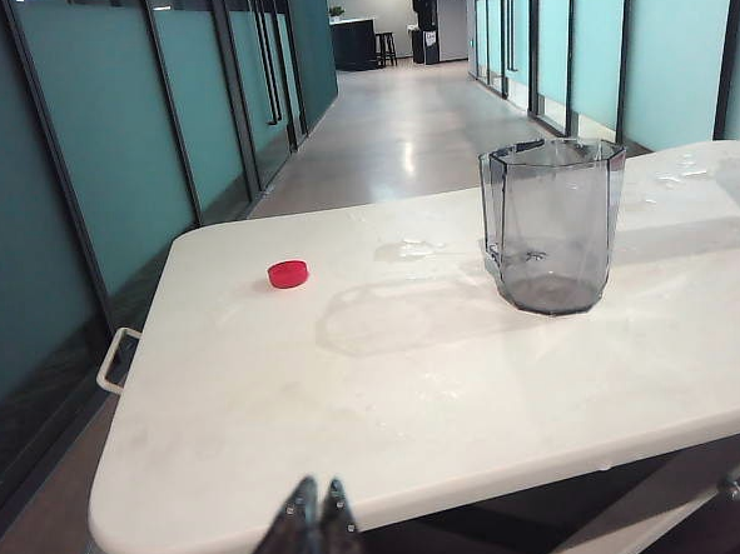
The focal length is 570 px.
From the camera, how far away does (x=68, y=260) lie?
5.835 ft

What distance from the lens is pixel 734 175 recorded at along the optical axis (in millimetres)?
613

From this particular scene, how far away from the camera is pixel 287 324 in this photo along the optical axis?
40.9 centimetres

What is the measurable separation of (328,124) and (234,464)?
5056 millimetres

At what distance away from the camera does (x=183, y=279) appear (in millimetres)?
514

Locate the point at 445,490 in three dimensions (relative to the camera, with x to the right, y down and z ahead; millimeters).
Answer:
(34, 96, 255)

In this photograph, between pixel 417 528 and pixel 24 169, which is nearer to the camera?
pixel 417 528

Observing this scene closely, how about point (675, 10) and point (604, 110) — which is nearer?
point (675, 10)

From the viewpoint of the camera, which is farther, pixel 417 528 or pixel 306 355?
pixel 417 528

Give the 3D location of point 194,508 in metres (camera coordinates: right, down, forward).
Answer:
(-0.079, 0.104, 0.259)

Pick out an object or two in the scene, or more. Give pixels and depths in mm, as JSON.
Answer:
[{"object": "mug", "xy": [552, 228], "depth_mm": 349}]

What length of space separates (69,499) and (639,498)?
134.3 cm

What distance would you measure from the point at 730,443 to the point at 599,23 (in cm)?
313.7

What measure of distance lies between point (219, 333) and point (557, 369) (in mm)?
231

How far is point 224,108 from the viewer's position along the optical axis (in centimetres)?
346.6

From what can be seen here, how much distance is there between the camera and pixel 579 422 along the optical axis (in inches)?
11.08

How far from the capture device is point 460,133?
4.40m

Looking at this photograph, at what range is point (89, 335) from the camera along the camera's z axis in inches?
72.83
